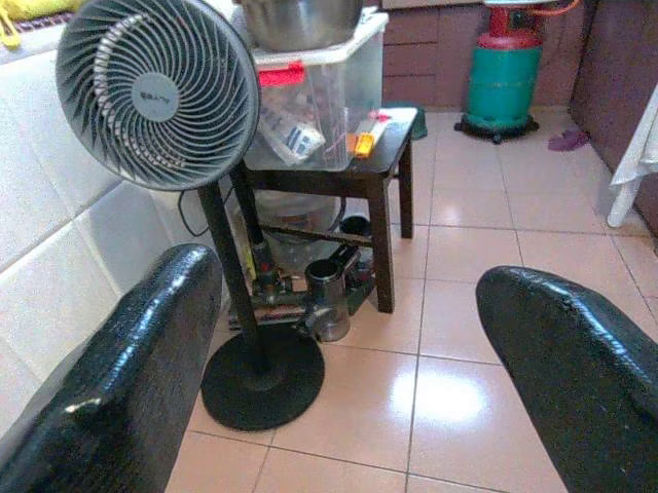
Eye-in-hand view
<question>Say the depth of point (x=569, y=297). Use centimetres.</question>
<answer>approximately 7.5 centimeters</answer>
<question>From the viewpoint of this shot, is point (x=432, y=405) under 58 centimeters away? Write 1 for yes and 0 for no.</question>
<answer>0</answer>
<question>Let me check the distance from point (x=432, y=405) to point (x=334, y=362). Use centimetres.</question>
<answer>approximately 25.2 centimeters</answer>
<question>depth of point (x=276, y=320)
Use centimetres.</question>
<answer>approximately 110.5 centimeters</answer>
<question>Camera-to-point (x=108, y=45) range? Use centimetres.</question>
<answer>approximately 53.4 centimeters</answer>
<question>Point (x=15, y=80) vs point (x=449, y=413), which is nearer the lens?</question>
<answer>point (x=15, y=80)</answer>
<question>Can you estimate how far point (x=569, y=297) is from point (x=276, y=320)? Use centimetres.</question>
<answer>approximately 106.4 centimeters</answer>
